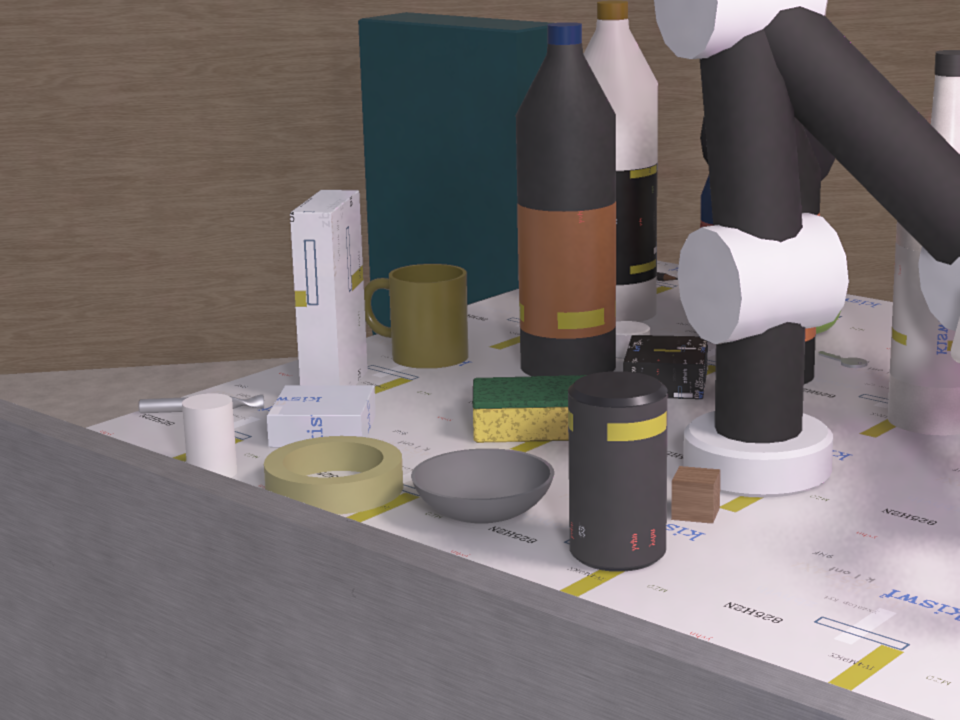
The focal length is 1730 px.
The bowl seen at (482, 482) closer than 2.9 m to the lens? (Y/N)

Y.

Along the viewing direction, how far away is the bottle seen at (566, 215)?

1.51 m.

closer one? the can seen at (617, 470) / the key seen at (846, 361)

The can.

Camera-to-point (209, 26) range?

4.48 m.

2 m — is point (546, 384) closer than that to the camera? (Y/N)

Y.

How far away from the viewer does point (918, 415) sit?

1.39 m.

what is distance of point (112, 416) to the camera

4.33 m.

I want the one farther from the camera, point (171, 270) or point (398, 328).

Point (171, 270).

